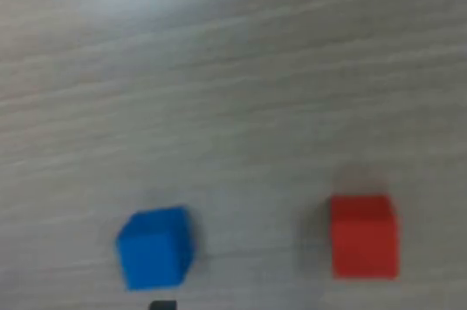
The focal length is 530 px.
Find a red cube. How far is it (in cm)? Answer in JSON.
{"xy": [364, 227], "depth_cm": 20.8}
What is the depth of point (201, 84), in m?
0.232
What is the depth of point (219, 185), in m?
0.243
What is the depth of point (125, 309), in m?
0.269
